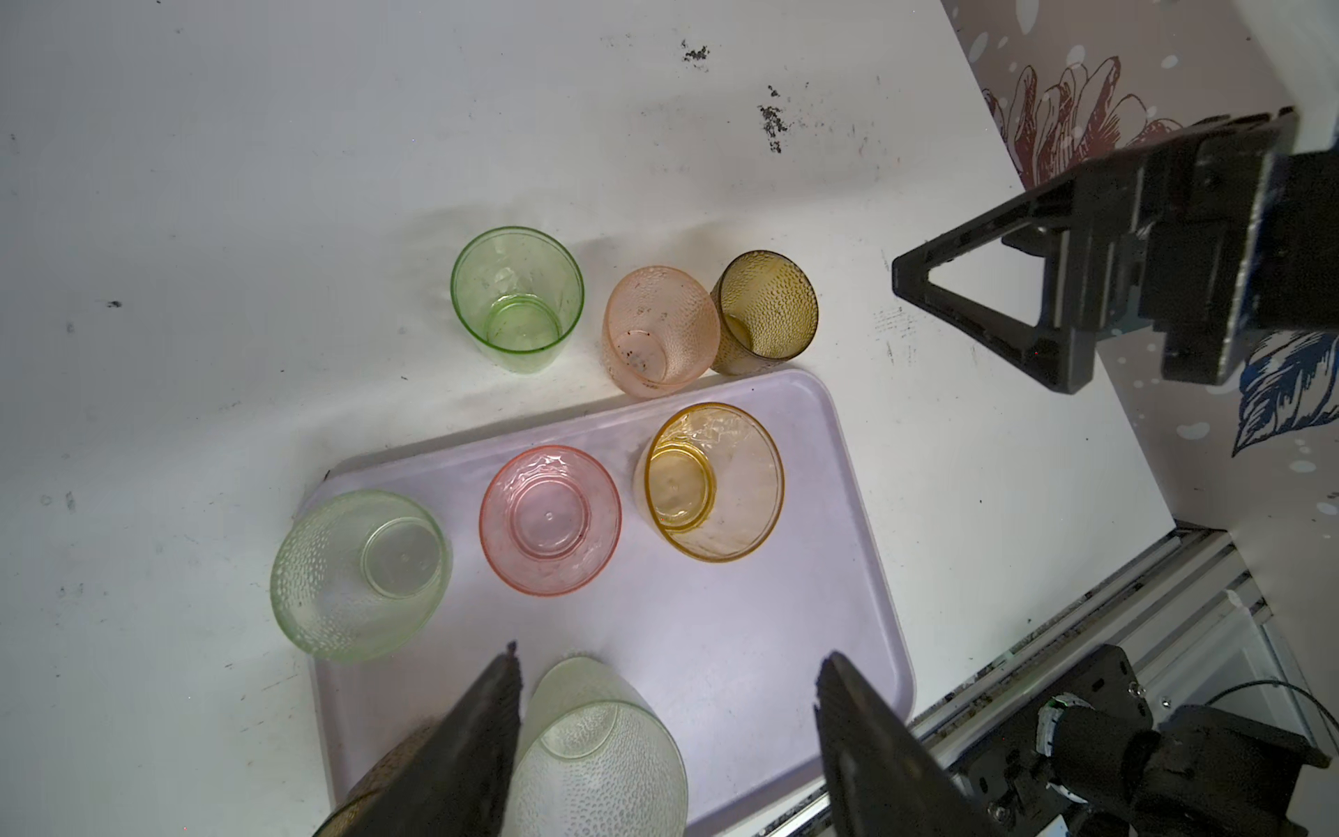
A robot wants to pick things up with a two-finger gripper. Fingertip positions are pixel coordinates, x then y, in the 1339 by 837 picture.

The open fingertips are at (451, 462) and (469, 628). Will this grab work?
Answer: No

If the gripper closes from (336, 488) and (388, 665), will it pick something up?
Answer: Yes

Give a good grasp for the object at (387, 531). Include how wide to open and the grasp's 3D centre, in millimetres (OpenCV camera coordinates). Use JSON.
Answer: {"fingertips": [[372, 480], [408, 651]], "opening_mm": 90, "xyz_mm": [-153, 81, 261]}

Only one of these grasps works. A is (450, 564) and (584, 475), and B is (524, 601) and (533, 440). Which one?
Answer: B

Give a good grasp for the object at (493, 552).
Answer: [[468, 512], [613, 568]]

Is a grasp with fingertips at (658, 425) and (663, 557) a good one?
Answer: Yes

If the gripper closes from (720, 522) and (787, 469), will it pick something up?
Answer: No

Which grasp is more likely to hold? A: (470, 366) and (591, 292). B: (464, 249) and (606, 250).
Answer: A

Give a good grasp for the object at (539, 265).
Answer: [[444, 310], [593, 306]]

